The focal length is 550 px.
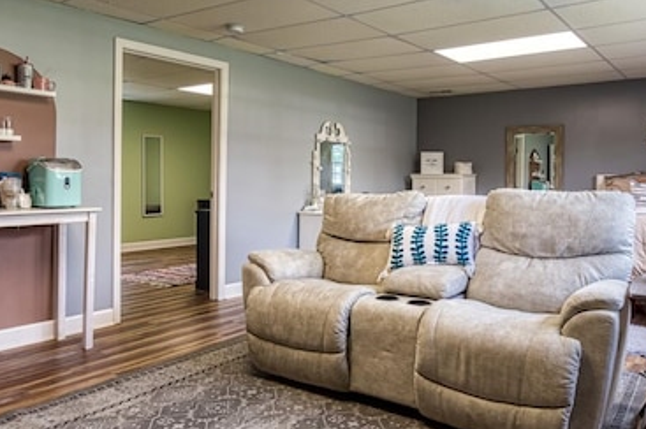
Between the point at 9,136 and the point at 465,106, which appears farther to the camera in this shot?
the point at 465,106

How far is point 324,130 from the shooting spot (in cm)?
602

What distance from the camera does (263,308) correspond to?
9.92 feet

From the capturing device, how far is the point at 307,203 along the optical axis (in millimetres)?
5917

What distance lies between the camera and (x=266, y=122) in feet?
17.6

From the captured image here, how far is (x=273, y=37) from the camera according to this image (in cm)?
451

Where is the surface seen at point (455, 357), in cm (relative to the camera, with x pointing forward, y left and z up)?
(232, -56, -59)

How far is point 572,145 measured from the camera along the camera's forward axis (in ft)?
21.3

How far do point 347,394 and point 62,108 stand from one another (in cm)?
272

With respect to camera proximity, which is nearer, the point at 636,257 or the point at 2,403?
the point at 2,403

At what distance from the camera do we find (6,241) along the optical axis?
12.1 feet

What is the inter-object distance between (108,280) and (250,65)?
7.49 ft

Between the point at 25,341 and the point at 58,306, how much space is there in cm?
28

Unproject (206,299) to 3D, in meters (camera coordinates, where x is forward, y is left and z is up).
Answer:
(5.09, 1.02, -0.74)

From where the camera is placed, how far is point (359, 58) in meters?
5.23

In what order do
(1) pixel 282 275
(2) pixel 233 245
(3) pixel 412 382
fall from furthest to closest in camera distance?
(2) pixel 233 245 → (1) pixel 282 275 → (3) pixel 412 382

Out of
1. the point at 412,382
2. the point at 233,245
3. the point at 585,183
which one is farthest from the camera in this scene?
the point at 585,183

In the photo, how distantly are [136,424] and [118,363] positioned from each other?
0.92 metres

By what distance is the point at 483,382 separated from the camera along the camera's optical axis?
7.34ft

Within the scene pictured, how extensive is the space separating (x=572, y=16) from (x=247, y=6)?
2.30 m

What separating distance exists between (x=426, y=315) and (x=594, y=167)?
4898 mm

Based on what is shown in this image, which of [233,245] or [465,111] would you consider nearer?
[233,245]

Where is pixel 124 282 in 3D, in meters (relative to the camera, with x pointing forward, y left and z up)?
(5.92, 2.04, -0.67)
